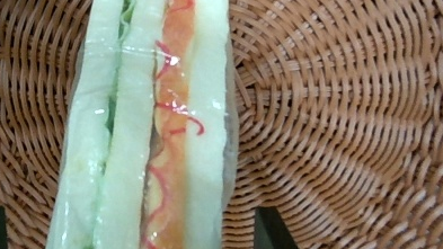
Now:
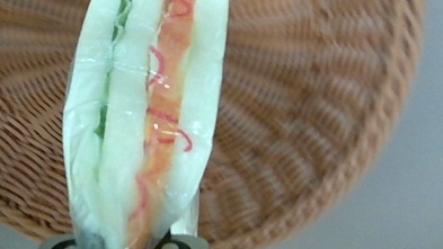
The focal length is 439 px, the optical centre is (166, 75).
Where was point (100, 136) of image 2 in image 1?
moved
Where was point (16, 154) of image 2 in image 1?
[26, 229]
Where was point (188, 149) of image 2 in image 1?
moved
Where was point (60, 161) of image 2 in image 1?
hidden
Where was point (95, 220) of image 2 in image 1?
moved
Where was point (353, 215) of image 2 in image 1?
out of view
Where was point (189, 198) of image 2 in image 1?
moved
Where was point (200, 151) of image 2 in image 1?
moved
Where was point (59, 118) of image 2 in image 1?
hidden
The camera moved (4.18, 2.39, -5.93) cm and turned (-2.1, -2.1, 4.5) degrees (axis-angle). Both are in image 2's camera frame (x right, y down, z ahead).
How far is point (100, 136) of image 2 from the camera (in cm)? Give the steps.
Match in image 1: it moved, so can't triangulate
Depth by eye ≈ 13.4 cm
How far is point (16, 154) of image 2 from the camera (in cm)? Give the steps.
Match in image 1: (26, 229)
Lens distortion: small
With the camera's turn undone = (26, 229) rotated by (2.1, 2.1, -4.5) degrees = (57, 219)
Shift in y = 219 - 154 = 65 px
Pixels from centre = 219 - 75 = 144 px
Depth = (focal length · move down - pixels from centre · move ahead) / shift = (439 · 2.39 - 144 · (-5.93)) / 65 = (1049.21 - (-853.92)) / 65 = 1903.13 / 65 = 29.3 cm
